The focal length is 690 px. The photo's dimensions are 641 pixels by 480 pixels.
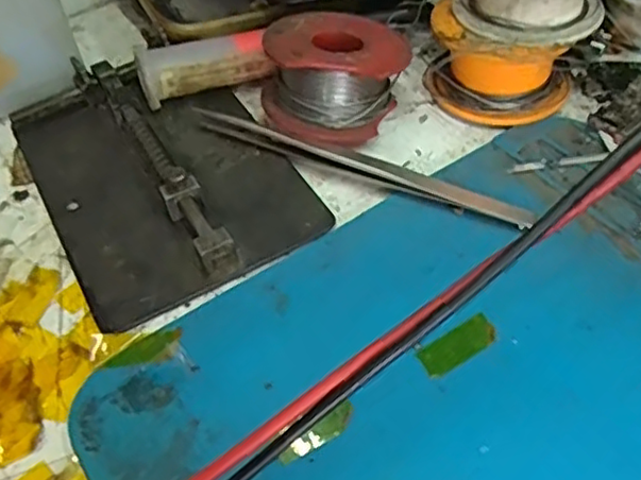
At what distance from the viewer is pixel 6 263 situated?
0.751 ft

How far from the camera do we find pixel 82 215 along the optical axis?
0.778ft

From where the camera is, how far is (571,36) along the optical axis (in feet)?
0.761

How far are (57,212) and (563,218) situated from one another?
167mm

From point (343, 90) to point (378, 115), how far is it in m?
0.016

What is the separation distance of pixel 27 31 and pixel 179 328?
128 millimetres

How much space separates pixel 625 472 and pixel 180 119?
0.627 ft

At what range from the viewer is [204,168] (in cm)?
24.6

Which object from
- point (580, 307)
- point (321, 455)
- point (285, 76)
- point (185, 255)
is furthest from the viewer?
point (285, 76)

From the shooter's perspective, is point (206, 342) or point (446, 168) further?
point (446, 168)

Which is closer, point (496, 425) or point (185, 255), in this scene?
point (496, 425)

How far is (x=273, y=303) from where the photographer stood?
0.207m

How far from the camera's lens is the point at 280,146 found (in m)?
0.249

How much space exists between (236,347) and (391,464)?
5.5 cm

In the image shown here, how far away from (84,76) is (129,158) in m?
0.044

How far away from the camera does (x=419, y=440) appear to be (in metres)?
0.175

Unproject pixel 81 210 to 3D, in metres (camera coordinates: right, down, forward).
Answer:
(-0.081, -0.010, 0.239)

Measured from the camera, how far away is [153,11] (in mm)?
278

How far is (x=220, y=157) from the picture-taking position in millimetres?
249

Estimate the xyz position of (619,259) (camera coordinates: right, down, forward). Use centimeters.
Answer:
(9.1, 0.6, 20.6)

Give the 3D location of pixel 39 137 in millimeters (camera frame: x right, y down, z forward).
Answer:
(-105, -39, 266)

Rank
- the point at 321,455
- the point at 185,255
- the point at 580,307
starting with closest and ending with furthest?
the point at 321,455
the point at 580,307
the point at 185,255

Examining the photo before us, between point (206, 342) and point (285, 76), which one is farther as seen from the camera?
point (285, 76)
